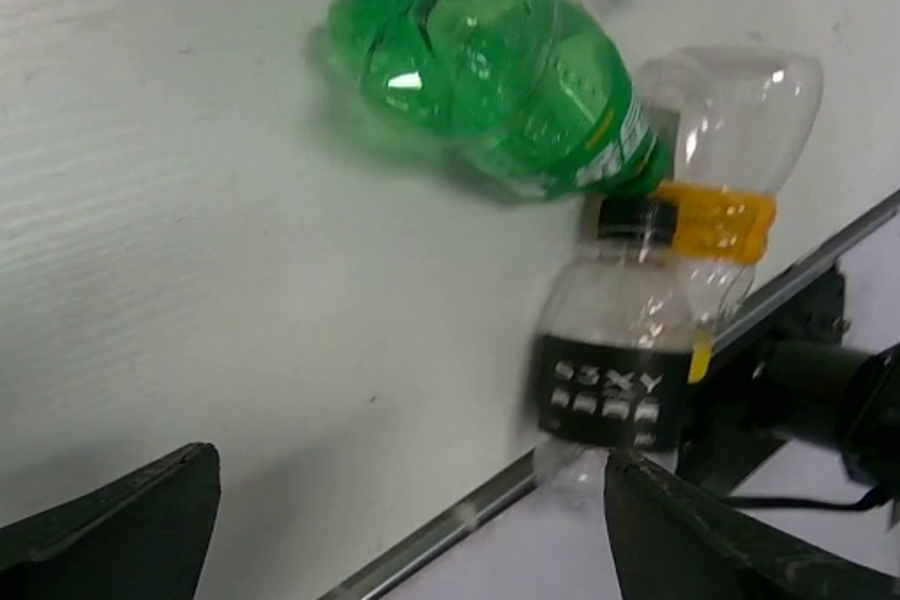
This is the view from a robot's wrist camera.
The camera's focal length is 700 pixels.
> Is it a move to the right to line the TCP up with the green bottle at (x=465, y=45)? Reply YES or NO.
YES
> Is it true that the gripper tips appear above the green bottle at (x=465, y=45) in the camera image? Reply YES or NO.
NO
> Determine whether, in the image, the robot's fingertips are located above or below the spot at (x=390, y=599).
above
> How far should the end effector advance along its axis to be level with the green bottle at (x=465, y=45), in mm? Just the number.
94
